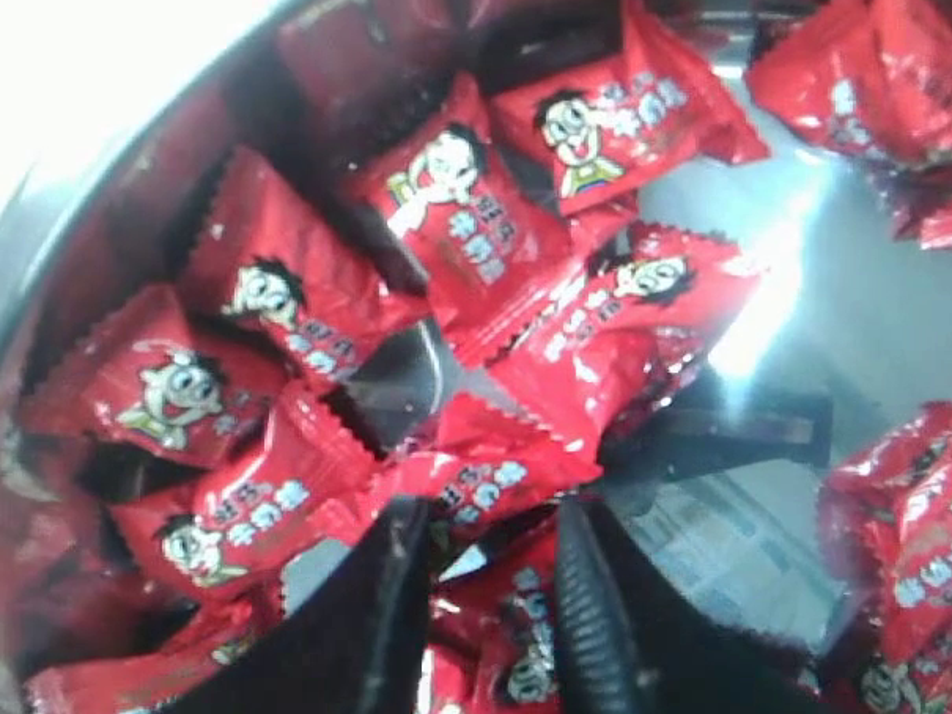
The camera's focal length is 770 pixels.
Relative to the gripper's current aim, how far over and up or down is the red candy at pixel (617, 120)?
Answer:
right 1.8cm / up 6.3cm
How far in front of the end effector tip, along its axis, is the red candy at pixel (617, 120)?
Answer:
approx. 1.5cm
